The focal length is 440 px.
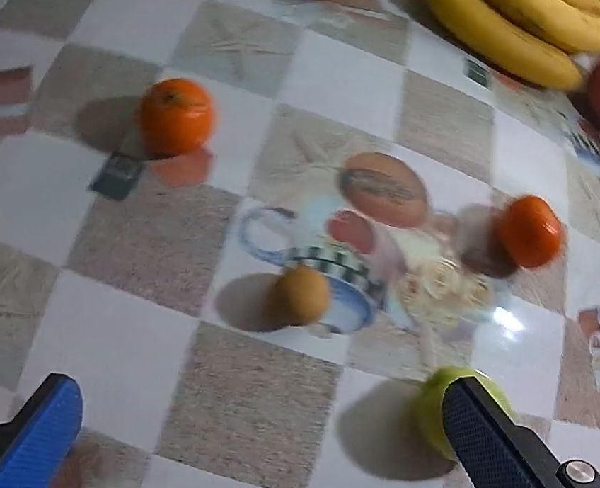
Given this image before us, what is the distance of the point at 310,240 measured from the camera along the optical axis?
20.4cm

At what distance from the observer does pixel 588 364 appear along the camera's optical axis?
0.22 meters

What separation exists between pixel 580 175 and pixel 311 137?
0.20 meters

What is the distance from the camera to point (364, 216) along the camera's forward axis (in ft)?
0.70

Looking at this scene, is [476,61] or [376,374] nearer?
[376,374]

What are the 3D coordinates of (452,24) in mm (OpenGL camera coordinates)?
(111, 155, -268)

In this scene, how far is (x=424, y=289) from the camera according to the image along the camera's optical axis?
0.21 meters

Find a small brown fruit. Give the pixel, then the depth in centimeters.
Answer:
(298, 295), 17.2 centimeters

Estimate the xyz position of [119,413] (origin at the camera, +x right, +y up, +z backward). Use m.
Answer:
(-0.074, -0.070, -0.159)

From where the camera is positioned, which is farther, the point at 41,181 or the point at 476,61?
the point at 476,61

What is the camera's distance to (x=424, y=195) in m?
0.23

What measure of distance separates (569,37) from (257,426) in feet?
1.07

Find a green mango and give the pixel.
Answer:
(435,411)

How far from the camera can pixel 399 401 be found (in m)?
0.19

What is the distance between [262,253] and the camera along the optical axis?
19.7 cm

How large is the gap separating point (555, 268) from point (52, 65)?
1.051 feet

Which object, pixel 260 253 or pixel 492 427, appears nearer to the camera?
pixel 492 427

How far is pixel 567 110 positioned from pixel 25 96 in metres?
0.38

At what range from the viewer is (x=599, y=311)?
0.23m
